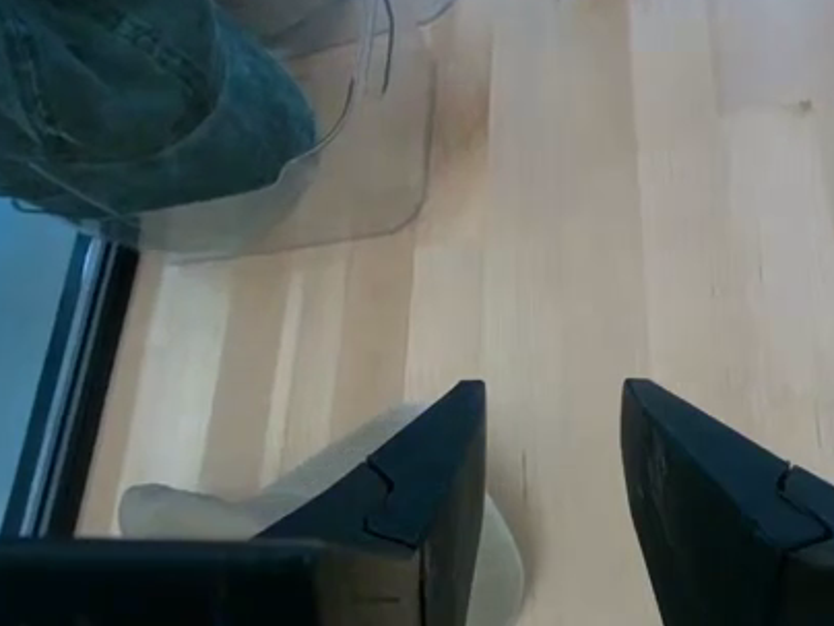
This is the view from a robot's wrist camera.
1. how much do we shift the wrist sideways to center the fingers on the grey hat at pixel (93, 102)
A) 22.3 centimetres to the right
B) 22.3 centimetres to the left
B
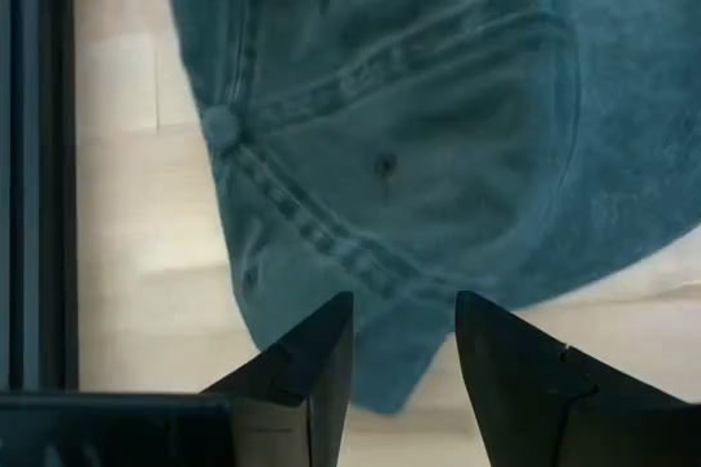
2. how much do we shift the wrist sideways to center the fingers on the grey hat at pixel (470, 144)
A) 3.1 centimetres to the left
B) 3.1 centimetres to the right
B
